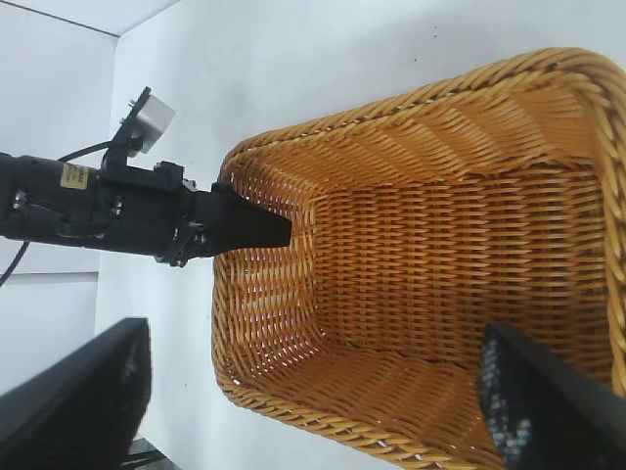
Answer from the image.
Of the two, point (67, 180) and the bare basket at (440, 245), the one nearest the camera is point (67, 180).
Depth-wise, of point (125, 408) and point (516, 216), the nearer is point (125, 408).
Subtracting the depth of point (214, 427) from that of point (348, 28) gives -0.09 m.
